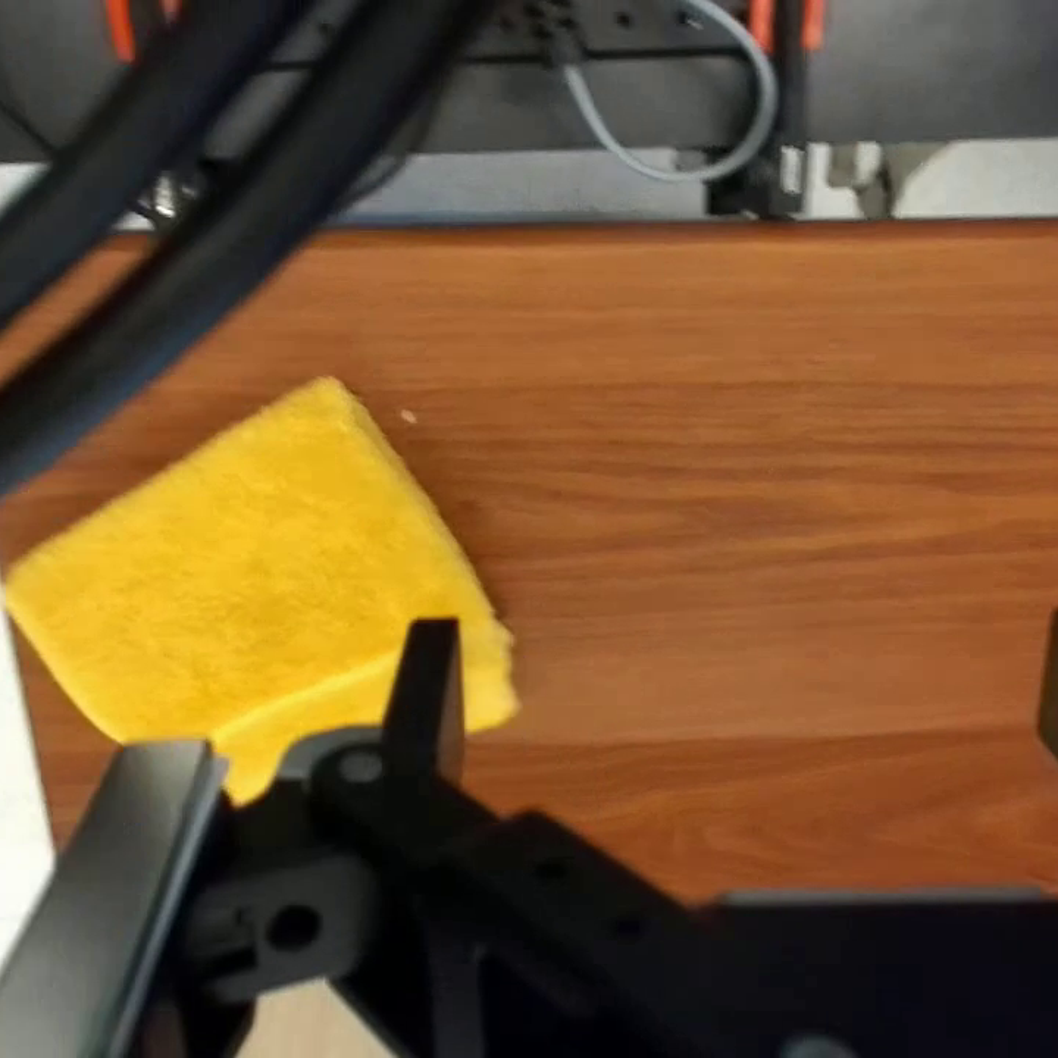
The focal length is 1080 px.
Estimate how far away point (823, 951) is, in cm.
8.6
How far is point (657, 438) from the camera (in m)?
0.485
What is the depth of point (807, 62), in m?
0.468
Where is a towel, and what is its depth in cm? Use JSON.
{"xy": [213, 607], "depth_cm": 46.2}
